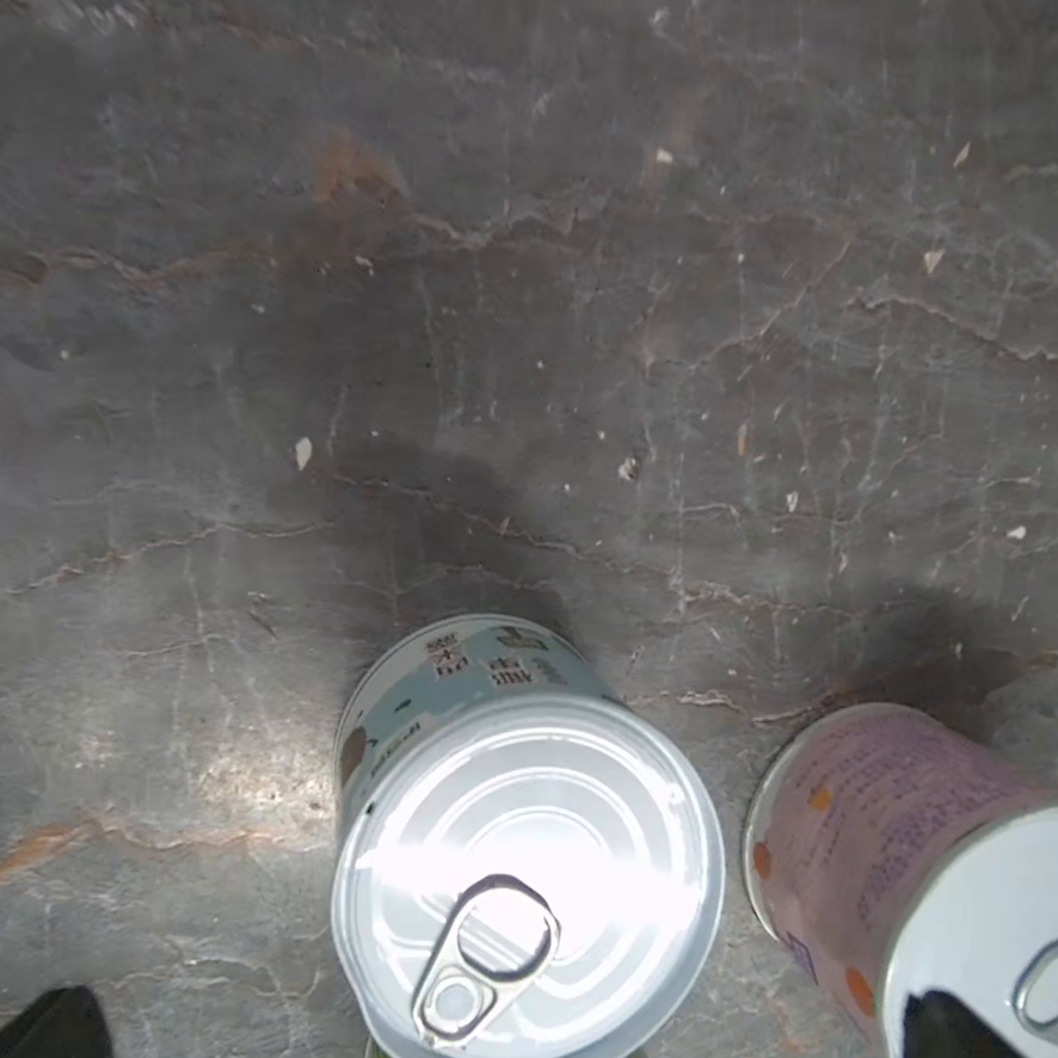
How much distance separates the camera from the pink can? 16.9 cm
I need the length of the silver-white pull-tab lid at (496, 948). 3.3 cm
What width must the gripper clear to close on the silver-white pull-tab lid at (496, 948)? 1.9 cm
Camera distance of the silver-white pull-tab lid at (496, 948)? 15.2 cm
